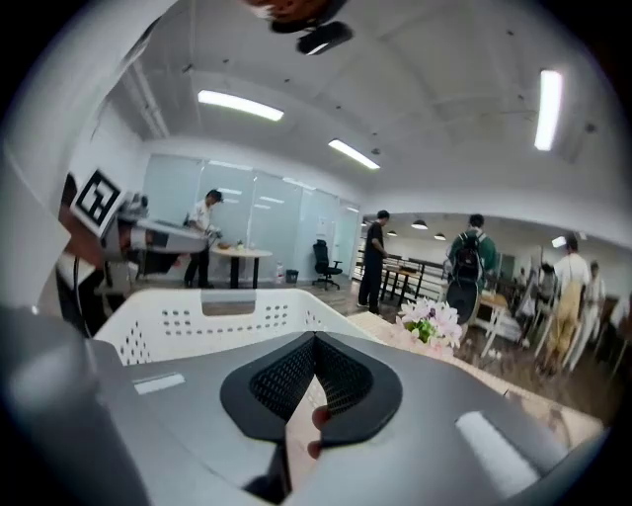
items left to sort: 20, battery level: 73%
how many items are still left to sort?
there are 20 items left to sort.
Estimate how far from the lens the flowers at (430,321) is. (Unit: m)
roughly 0.31 meters
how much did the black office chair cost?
can't tell from the photo
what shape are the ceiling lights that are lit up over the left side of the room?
they're long, thin rectangles.
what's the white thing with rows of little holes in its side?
a plastic basket
